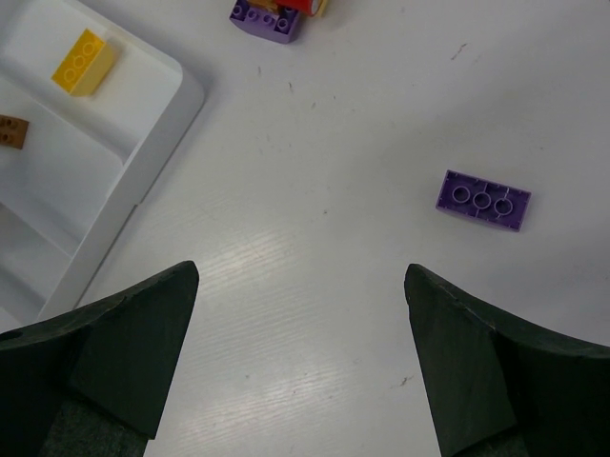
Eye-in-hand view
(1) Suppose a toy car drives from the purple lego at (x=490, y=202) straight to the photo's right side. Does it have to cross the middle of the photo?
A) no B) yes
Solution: A)
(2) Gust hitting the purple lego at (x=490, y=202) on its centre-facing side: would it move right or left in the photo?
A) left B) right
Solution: B)
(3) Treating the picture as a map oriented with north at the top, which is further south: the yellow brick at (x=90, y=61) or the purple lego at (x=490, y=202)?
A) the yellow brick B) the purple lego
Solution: B)
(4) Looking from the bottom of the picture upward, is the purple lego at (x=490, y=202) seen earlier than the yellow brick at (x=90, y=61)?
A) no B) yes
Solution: B)
